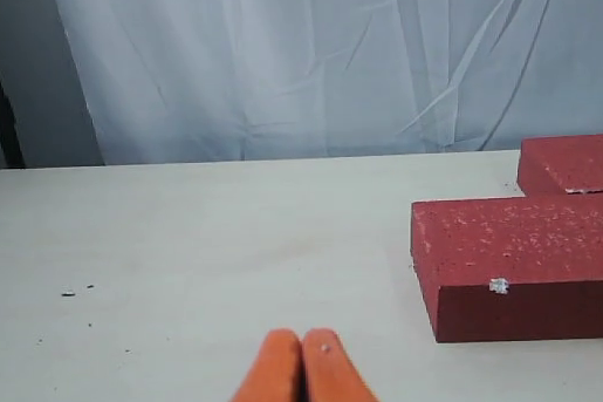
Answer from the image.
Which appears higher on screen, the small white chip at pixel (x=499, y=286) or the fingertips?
the small white chip at pixel (x=499, y=286)
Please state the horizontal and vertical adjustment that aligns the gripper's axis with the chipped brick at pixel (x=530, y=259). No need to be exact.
16 cm right, 9 cm down
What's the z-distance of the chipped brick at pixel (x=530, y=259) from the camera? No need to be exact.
40 cm
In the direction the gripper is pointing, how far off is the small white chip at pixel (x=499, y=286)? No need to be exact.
24 cm
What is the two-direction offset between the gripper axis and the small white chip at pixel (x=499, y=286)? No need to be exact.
13 cm right, 10 cm down
